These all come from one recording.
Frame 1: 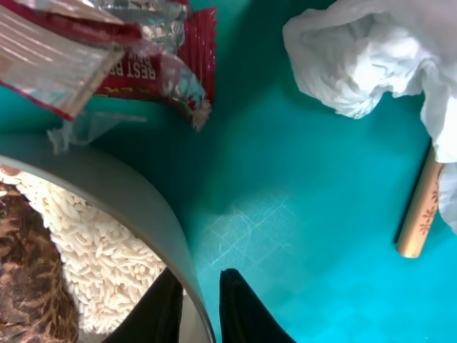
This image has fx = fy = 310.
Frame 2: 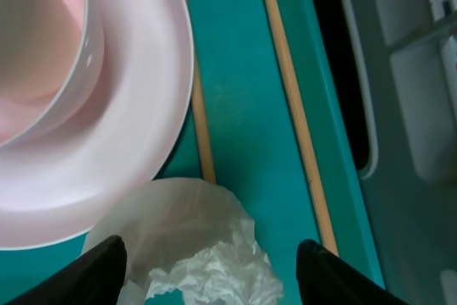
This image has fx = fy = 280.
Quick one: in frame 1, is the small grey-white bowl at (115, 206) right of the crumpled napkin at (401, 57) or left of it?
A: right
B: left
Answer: B
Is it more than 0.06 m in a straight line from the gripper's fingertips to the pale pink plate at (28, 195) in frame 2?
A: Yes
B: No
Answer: A
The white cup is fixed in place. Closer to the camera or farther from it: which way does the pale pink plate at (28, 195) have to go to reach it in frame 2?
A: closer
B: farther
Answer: A
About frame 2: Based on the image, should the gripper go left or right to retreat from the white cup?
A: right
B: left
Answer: A
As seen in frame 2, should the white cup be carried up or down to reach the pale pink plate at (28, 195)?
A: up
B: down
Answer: B
